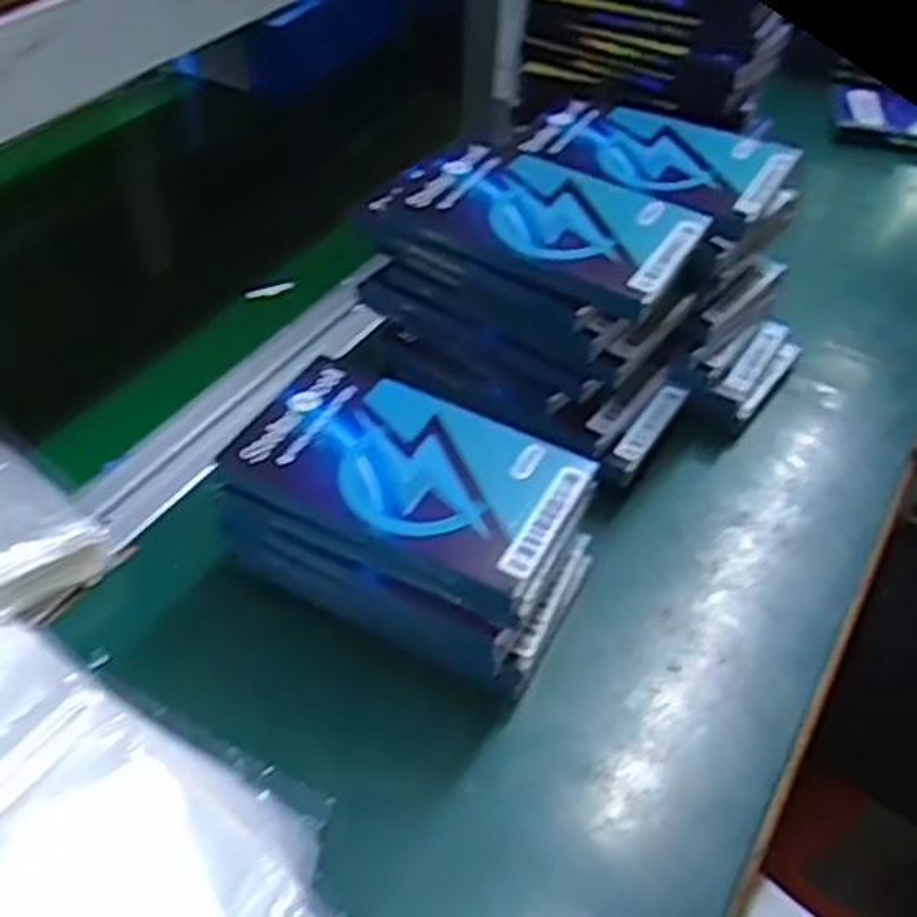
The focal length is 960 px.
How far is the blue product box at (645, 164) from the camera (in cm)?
49.1
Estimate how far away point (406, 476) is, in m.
0.379
